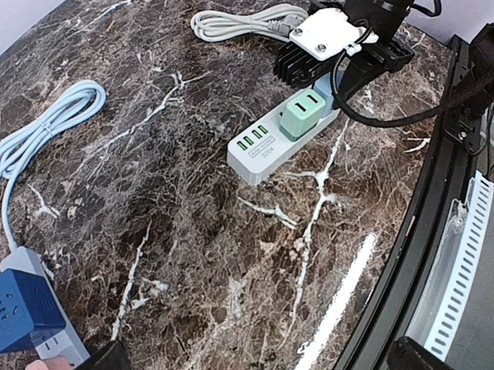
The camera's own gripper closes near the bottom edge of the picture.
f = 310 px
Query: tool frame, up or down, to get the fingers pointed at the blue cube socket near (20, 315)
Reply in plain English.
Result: For pointing at the blue cube socket near (20, 315), the required vertical shift in the gripper's own frame is down.
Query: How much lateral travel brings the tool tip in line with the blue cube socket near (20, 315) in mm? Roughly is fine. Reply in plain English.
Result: Measured sideways from the fingers, the position of the blue cube socket near (20, 315) is 195 mm left.
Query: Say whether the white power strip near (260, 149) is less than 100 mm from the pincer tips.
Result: No
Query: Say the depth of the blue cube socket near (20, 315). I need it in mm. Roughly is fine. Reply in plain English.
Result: The z-distance from the camera to the blue cube socket near (20, 315) is 192 mm.
